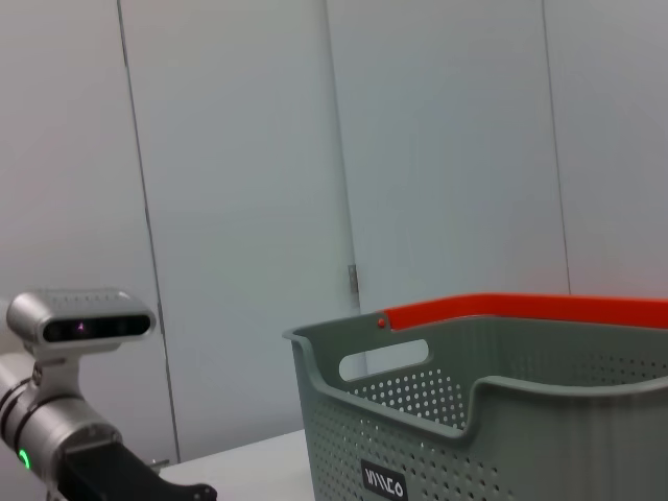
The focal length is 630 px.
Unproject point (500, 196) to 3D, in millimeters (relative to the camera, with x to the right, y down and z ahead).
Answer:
(181, -63, 715)

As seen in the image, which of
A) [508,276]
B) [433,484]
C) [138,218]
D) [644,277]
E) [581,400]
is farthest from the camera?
[138,218]

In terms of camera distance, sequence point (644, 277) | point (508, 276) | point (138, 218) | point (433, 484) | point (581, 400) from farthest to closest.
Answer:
point (138, 218) → point (508, 276) → point (644, 277) → point (433, 484) → point (581, 400)

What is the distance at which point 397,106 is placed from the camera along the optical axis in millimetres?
843

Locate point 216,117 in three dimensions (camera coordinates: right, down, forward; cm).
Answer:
(-17.4, -19.0, 89.2)

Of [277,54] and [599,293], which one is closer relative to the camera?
[599,293]

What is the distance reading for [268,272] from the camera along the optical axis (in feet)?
3.07

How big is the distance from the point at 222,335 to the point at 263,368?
0.266ft

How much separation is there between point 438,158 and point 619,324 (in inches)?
12.58

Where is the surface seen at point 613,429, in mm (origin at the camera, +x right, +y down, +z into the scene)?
(132, 86, 309)

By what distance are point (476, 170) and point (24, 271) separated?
0.58 meters

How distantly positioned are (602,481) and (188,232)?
681mm

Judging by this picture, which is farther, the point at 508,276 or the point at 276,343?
the point at 276,343

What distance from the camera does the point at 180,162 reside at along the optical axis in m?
0.88

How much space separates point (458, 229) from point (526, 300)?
161 millimetres

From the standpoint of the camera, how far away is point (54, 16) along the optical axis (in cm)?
80.8

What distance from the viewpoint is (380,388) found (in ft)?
2.13

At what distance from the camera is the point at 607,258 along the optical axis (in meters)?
0.61

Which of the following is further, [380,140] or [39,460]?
[380,140]

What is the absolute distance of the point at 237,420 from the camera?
3.042 feet

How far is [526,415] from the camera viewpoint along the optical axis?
0.33 m

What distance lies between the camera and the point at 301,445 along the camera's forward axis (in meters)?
0.86

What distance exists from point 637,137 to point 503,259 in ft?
0.68
